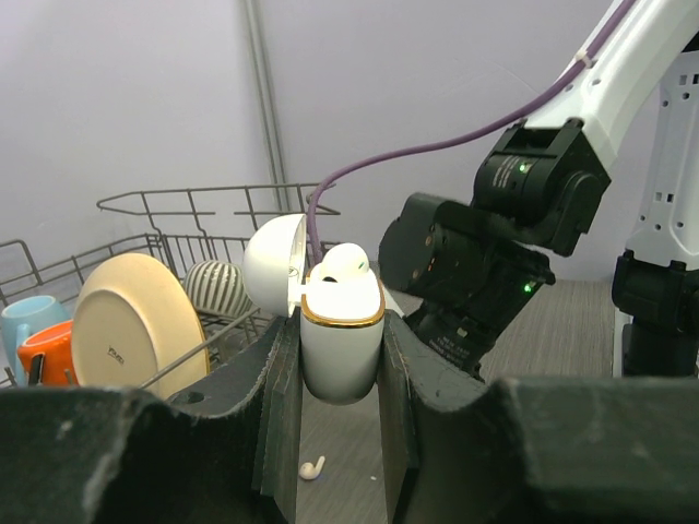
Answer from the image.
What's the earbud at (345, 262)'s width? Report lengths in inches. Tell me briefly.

A gripper closing on the earbud at (345, 262) needs an opening of about 0.6 in.

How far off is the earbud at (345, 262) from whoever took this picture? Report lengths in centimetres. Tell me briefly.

In camera coordinates, the earbud at (345, 262) has a depth of 12.8 cm.

